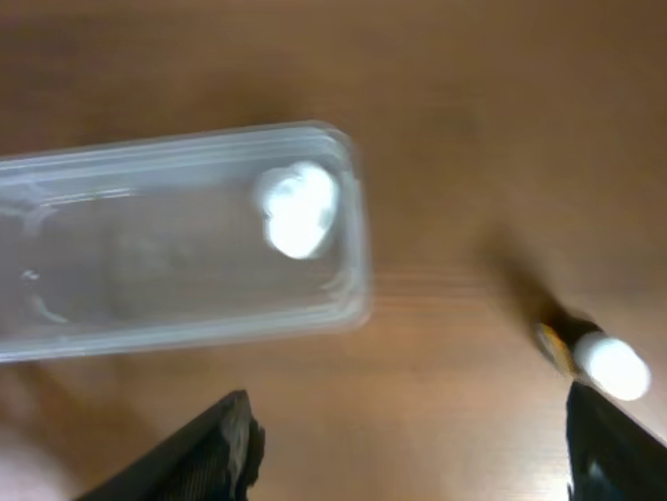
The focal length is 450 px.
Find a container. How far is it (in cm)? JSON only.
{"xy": [120, 256], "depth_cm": 39.9}
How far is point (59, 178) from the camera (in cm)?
40.1
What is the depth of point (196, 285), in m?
0.397
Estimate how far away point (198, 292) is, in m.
0.397
